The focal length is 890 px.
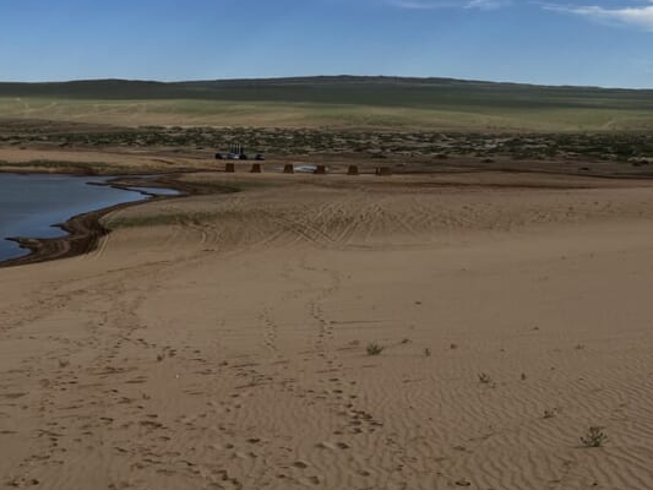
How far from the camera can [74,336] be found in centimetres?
1345

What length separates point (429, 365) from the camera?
11.0 m

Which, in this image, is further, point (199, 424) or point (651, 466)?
point (199, 424)

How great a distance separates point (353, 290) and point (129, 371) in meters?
6.88

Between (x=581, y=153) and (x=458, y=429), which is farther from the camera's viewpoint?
(x=581, y=153)

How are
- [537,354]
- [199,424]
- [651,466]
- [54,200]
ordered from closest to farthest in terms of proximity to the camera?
[651,466] < [199,424] < [537,354] < [54,200]

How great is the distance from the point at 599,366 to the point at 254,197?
23.5 m

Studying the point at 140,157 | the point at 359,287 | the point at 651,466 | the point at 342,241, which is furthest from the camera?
the point at 140,157

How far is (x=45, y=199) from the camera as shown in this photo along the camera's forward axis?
123ft

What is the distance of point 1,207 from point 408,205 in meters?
15.9

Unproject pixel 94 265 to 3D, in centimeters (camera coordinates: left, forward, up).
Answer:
(565, 2212, -47)

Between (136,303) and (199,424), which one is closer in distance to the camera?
(199,424)

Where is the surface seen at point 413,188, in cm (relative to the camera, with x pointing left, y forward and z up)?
(-360, 3688, 237)

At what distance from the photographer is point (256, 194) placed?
34.4m

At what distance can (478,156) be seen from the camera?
59121 mm

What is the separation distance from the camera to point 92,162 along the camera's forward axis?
51257mm

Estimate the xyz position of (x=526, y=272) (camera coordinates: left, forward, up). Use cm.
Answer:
(-423, 1898, -57)

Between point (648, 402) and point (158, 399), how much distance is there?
4.98m

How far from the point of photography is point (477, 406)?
9.07 m

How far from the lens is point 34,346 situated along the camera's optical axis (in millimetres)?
12745

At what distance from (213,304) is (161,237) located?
442 inches

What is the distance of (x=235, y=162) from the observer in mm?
49888

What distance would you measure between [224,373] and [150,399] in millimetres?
1369
